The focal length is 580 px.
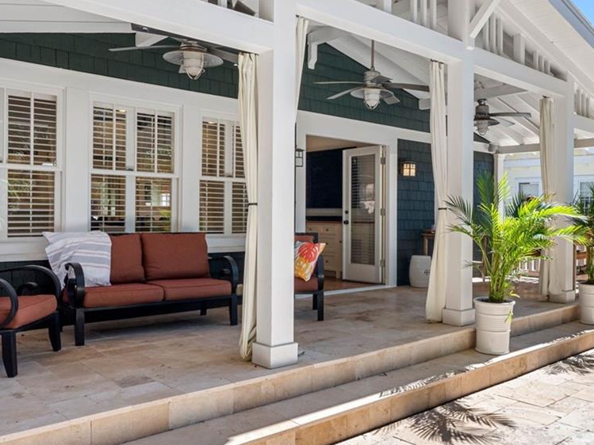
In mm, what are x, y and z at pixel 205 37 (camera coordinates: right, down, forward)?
(-549, -1157, 3778)

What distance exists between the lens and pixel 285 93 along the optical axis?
13.1 ft

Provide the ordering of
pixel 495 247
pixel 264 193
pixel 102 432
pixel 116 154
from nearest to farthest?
pixel 102 432 → pixel 264 193 → pixel 495 247 → pixel 116 154

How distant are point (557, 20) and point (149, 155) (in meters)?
4.43

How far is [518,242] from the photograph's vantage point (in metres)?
4.85

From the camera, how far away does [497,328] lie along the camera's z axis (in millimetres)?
4835

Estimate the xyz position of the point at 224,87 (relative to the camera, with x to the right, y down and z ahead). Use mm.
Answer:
(-758, -1503, 6687)

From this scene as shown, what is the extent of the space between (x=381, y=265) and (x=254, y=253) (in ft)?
15.0

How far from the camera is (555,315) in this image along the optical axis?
6.04m

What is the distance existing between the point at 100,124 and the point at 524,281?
617 centimetres

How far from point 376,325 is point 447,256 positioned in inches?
35.8

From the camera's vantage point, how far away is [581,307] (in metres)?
6.23

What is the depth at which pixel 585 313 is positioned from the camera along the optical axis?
6.20 m

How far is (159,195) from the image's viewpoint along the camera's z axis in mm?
6327

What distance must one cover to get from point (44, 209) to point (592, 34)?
19.2ft

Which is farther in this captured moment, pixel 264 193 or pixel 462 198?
pixel 462 198

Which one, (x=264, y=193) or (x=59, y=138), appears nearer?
(x=264, y=193)

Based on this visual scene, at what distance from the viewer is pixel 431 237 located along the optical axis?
8.56 m

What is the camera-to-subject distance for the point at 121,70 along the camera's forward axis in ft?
19.6

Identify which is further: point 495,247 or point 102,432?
point 495,247

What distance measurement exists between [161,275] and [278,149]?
7.47 ft

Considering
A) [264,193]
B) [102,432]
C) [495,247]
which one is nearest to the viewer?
[102,432]

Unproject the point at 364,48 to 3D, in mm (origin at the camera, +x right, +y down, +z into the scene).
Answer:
(936, -2342, 7798)
